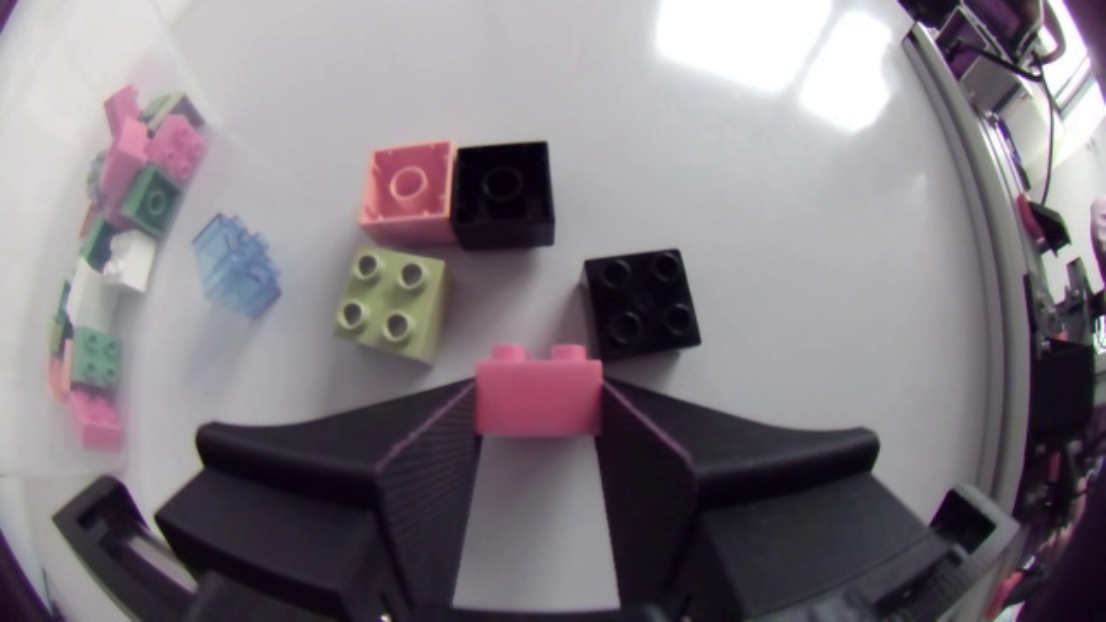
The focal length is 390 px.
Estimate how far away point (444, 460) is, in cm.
6.7
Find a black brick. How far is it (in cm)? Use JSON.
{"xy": [641, 304], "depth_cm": 11.4}
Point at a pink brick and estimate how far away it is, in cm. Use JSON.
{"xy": [538, 386], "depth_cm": 9.3}
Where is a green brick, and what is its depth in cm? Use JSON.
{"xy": [393, 301], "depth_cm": 11.5}
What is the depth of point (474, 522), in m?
0.111
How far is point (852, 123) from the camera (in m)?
0.162
